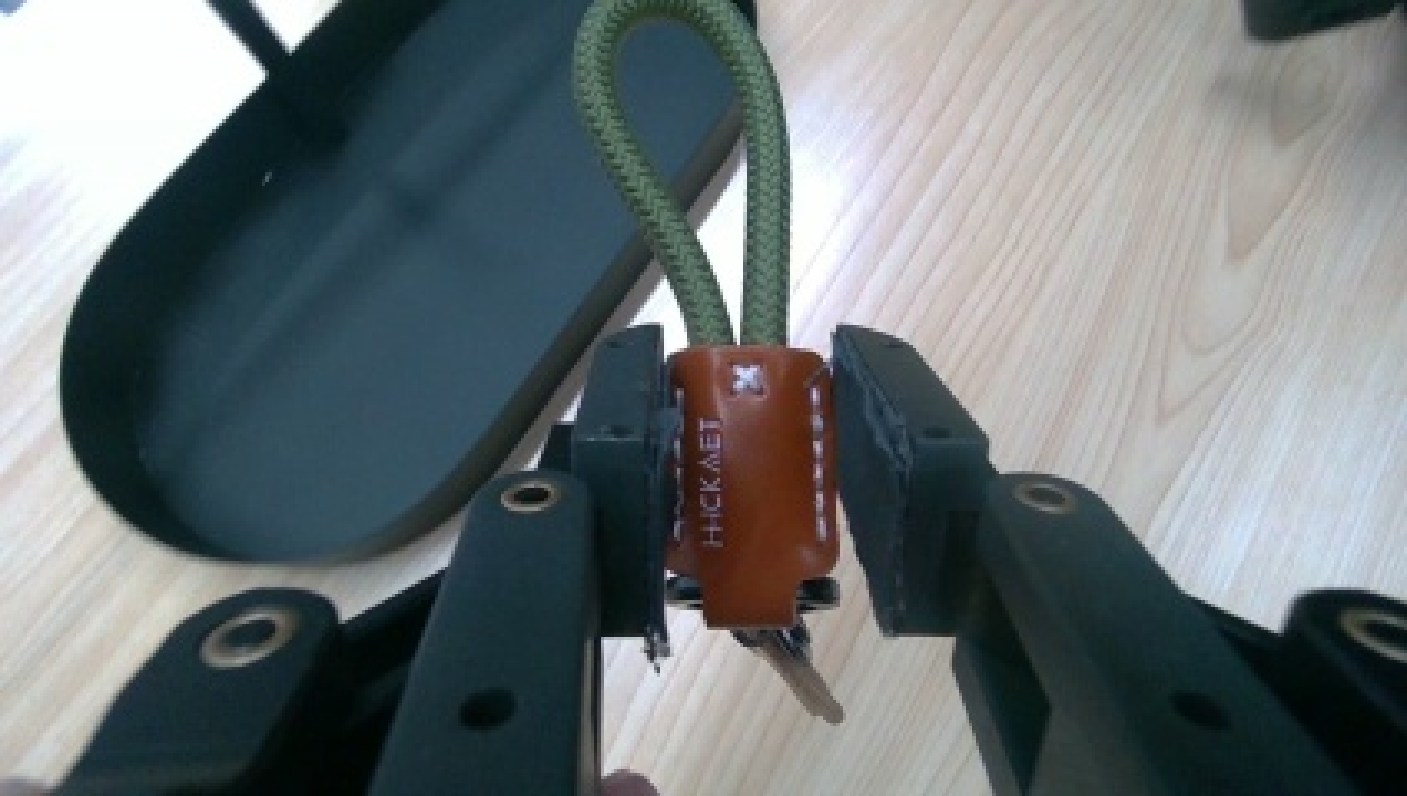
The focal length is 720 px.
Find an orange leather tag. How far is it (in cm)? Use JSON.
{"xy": [754, 542], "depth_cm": 9.1}
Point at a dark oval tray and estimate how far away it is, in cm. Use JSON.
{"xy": [353, 290], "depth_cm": 27.4}
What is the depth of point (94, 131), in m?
0.30
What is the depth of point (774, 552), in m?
0.09
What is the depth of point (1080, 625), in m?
0.06
